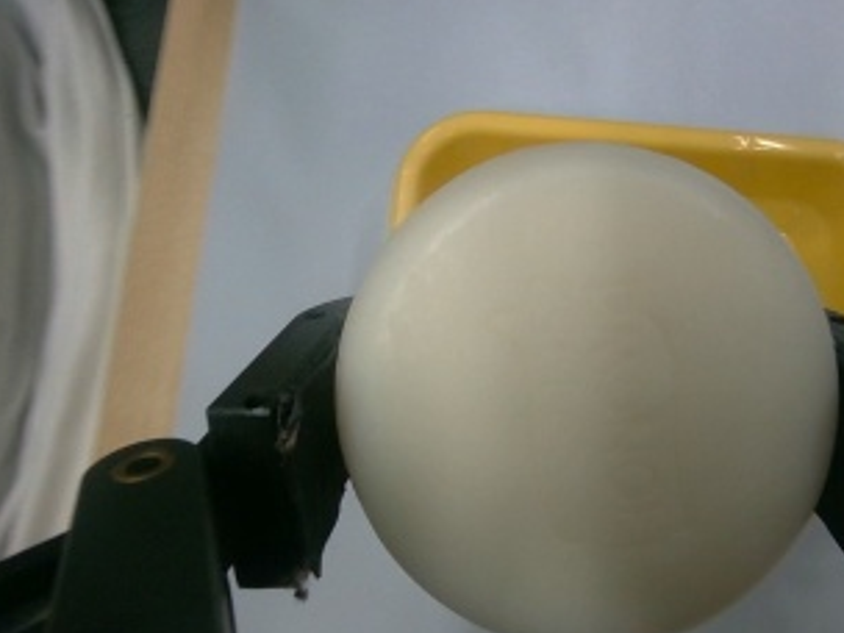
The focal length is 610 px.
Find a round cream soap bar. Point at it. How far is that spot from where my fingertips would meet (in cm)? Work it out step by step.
Where the fingertips would meet: pixel (554, 345), depth ~ 11.2 cm
Round cream soap bar: pixel (587, 398), depth ~ 7.0 cm
Ahead = object depth - fingertip depth = 7.0 - 11.2 = -4.2 cm
Right of the fingertips ~ 0.0 cm
Down from the fingertips ~ 0.4 cm
Total distance = sqrt(ahead**2 + right**2 + down**2) = sqrt((-4.2)**2 + 0.0**2 + 0.4**2) = 4.2 cm
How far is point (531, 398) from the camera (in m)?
0.070
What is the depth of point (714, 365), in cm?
7.1
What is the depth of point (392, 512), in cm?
7.5
